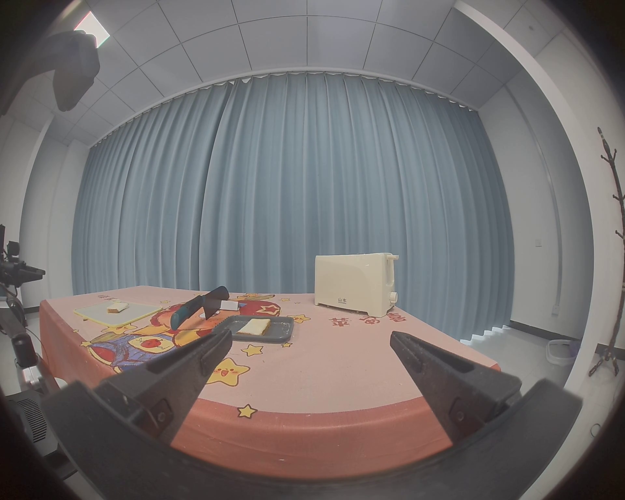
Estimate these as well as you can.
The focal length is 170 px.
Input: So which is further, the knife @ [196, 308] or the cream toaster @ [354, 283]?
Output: cream toaster
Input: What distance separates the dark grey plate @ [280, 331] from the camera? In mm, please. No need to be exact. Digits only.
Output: 324
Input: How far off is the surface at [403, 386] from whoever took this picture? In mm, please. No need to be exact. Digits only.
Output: 151
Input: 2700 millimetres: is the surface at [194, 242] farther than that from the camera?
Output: no
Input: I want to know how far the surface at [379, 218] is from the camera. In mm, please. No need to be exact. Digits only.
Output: 1230
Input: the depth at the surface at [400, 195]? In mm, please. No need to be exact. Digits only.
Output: 1246
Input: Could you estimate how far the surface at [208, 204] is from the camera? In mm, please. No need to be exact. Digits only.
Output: 1190
